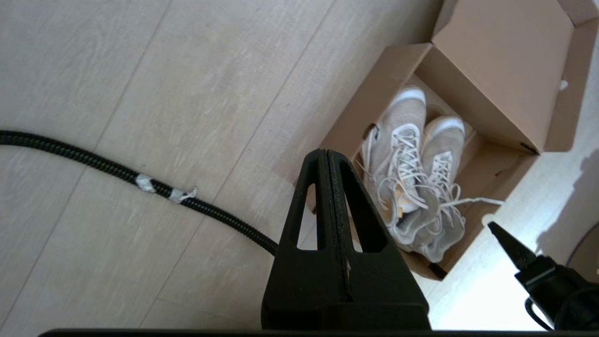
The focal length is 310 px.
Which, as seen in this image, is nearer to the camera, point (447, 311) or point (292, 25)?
point (292, 25)

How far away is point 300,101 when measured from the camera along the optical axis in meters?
0.542

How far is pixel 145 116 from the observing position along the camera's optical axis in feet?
1.603

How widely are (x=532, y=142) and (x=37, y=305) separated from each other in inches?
36.65

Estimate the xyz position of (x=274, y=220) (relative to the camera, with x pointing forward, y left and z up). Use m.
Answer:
(0.604, 0.047, -0.094)

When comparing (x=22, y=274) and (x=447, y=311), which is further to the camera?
(x=447, y=311)

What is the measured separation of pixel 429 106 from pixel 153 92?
0.494 m

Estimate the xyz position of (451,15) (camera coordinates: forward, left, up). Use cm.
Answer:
(43.2, -21.8, 22.4)

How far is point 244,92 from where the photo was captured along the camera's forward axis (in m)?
0.515

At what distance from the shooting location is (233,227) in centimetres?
56.5

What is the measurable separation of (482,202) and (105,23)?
0.717m

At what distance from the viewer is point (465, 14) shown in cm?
45.0

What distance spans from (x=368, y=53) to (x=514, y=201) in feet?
1.830

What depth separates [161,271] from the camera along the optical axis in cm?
57.6

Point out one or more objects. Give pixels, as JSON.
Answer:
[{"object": "black coiled cable", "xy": [117, 171]}]

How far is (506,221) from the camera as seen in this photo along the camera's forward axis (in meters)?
0.778

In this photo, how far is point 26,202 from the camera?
0.485 meters
